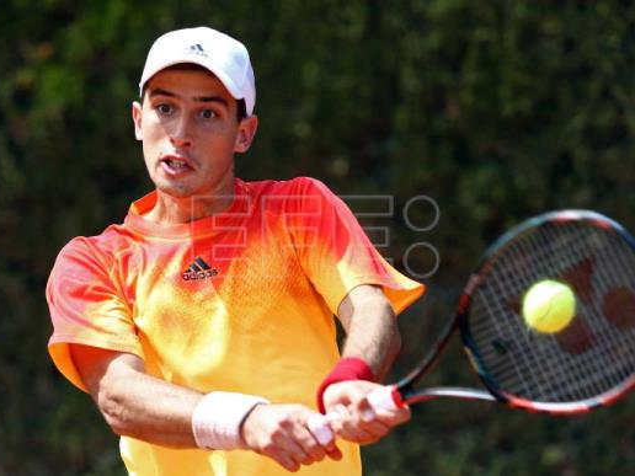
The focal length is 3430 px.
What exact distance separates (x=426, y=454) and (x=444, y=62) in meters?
1.37

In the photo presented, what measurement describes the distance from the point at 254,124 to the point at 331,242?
0.56 meters

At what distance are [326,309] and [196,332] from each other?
373 millimetres

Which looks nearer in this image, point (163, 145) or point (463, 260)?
point (163, 145)

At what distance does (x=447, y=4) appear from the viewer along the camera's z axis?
448 inches

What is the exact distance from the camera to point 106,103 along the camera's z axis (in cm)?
1184

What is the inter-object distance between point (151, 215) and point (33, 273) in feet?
16.4

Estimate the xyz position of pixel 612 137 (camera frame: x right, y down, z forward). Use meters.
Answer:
(0.99, -0.34, 11.53)

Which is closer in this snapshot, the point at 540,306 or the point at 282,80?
the point at 540,306

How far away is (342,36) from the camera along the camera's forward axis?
454 inches

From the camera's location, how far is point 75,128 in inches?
471

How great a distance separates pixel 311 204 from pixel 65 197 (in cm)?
507

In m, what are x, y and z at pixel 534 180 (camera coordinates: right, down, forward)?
(0.73, -0.19, 11.48)

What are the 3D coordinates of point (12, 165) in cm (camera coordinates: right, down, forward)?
(-106, -25, 1196)

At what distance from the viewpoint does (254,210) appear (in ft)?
23.4

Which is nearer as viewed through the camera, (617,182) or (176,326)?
(176,326)

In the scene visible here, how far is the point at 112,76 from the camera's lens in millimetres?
11828

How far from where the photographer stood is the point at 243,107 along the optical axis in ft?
23.9

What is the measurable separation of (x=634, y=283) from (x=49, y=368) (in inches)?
227

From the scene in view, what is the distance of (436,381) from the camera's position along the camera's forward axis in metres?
11.7

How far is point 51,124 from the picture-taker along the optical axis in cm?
1189
